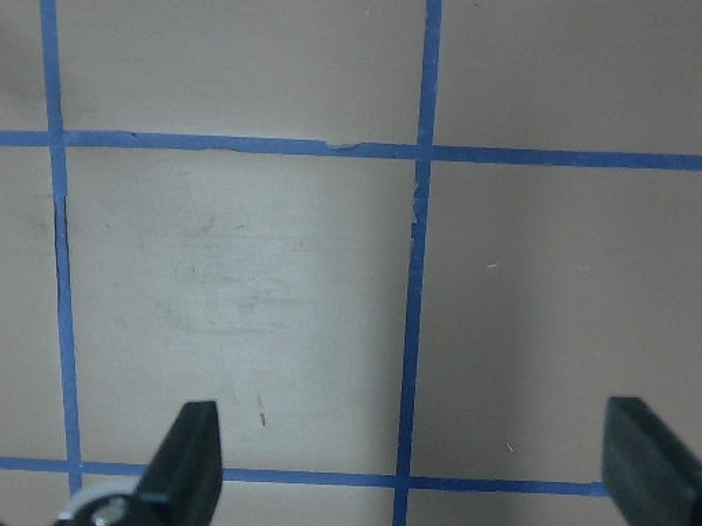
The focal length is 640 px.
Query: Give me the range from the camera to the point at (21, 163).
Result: roughly 425 mm
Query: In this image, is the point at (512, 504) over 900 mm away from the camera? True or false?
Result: false
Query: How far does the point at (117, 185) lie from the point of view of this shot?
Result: roughly 426 mm
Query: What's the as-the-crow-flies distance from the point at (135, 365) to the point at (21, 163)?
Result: roughly 154 mm
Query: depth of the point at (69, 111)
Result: roughly 416 mm
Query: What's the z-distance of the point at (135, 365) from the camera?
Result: roughly 453 mm
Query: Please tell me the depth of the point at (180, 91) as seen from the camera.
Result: roughly 411 mm
